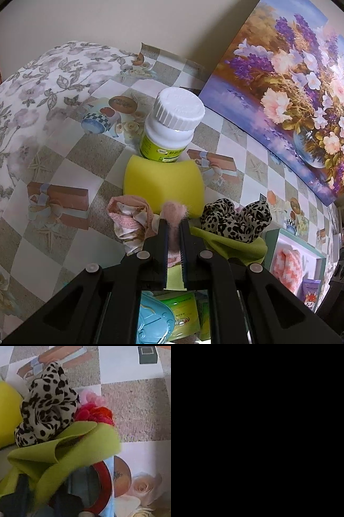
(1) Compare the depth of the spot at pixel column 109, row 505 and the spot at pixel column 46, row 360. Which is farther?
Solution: The spot at pixel column 46, row 360
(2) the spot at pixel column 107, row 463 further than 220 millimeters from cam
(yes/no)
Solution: No
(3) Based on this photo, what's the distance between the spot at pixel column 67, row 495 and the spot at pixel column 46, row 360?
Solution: About 183 millimeters
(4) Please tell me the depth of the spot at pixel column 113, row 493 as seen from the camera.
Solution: About 149 millimeters
